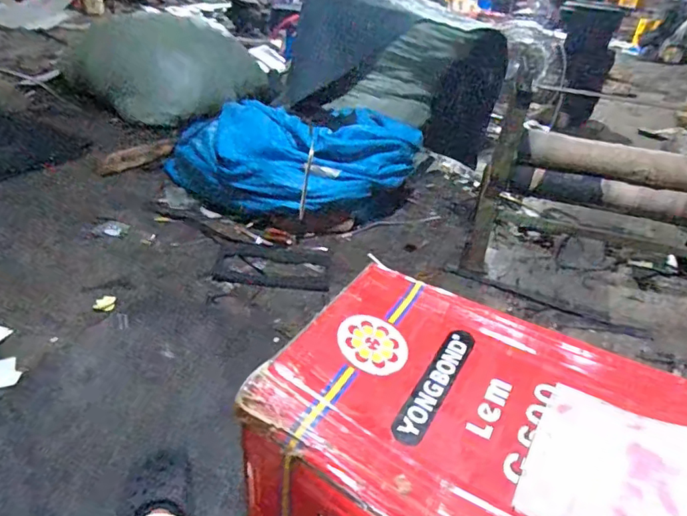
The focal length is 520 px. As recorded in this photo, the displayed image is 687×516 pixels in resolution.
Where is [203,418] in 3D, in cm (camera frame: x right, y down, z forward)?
(-24.6, 28.2, 91.9)

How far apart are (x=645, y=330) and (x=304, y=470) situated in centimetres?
105.1

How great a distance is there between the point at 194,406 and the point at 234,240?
1.691 feet

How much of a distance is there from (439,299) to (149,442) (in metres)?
0.611

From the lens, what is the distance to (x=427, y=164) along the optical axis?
1847mm

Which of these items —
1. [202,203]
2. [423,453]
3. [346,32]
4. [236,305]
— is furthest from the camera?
[346,32]

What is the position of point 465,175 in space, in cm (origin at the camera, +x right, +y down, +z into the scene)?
(42.5, -28.9, 182.2)

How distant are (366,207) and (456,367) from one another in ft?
3.344

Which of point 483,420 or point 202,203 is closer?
point 483,420

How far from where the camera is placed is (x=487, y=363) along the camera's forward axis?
0.478 m

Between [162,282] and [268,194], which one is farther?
[268,194]

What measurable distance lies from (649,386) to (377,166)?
3.435ft

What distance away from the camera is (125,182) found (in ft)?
5.248

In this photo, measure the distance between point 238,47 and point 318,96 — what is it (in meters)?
0.699

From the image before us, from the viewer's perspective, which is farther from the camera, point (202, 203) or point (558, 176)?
point (202, 203)

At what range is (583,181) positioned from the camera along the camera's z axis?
1.250m

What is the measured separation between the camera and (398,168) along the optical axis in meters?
1.462

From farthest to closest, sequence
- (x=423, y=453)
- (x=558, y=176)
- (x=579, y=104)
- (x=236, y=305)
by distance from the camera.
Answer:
1. (x=579, y=104)
2. (x=558, y=176)
3. (x=236, y=305)
4. (x=423, y=453)

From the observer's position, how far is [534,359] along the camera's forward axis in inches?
19.12

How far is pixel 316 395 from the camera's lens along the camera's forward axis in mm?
421

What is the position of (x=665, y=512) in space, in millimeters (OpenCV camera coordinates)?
(219, 173, 354)

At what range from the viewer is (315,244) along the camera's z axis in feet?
4.563

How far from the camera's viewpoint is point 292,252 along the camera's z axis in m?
1.351
